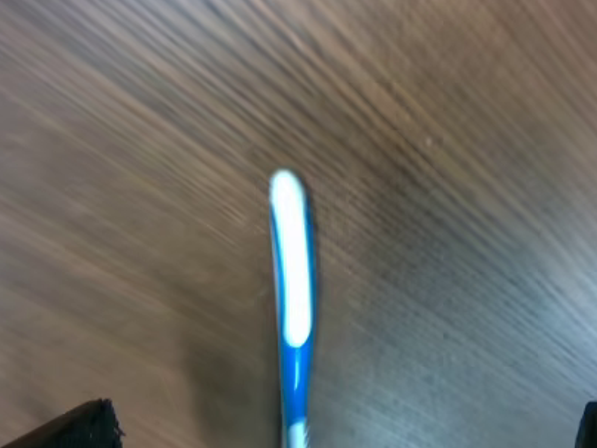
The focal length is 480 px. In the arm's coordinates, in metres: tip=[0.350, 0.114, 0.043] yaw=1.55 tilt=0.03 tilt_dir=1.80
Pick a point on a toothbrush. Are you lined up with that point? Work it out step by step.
Toothbrush: pixel (291, 232)
Going straight down, the gripper lands at: (340, 287)
Error right in the image ≈ -0.012 m
Error up in the image ≈ 0.021 m
Image right, in the arm's axes = (cos(yaw), sin(yaw)) = (cos(1.55), sin(1.55)) = (0.021, 1.000)
Image up, in the arm's axes = (-sin(yaw), cos(yaw)) = (-1.000, 0.021)
Move = error right · image right + error up · image up = -0.012 · (0.021, 1.000) + 0.021 · (-1.000, 0.021) = (-0.021, -0.012) m
Goal = tip + move = (0.350, 0.114) + (-0.021, -0.012) = (0.329, 0.102) m
Length of the move = √((-0.021)² + (-0.012)²) = 0.024 m
Lined up (within 0.02 m)? 0.024 ≥ 0.02, so no
